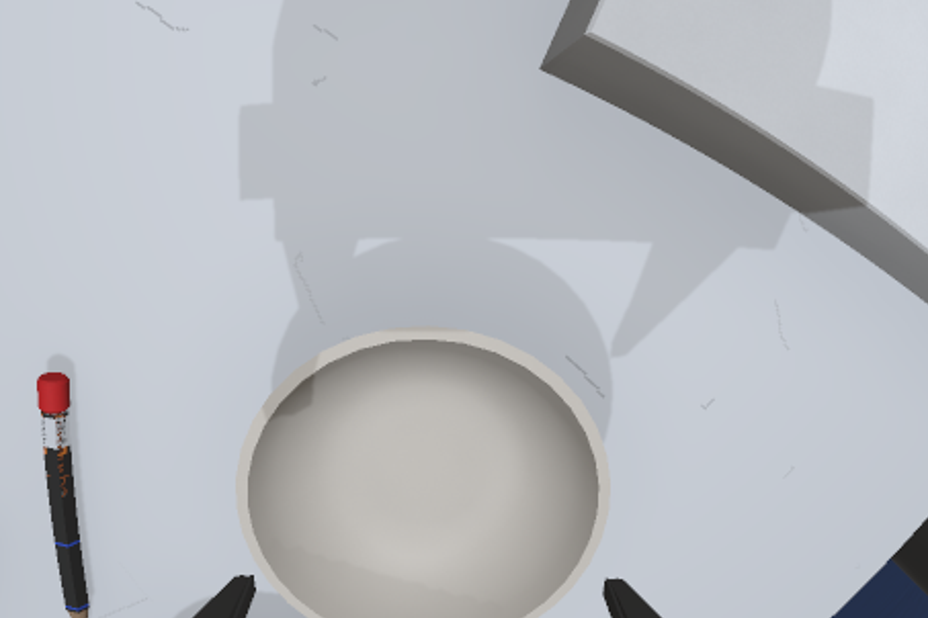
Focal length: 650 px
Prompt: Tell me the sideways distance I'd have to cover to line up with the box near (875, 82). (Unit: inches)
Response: Right by 3.7 in.

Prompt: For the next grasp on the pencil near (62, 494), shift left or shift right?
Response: Left.

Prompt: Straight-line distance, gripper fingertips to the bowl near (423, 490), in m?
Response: ~0.054 m.

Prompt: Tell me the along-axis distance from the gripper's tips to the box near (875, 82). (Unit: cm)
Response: ~1.2 cm.

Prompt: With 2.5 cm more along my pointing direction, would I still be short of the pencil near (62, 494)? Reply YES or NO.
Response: YES.

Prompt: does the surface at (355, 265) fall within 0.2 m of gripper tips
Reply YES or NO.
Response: YES.

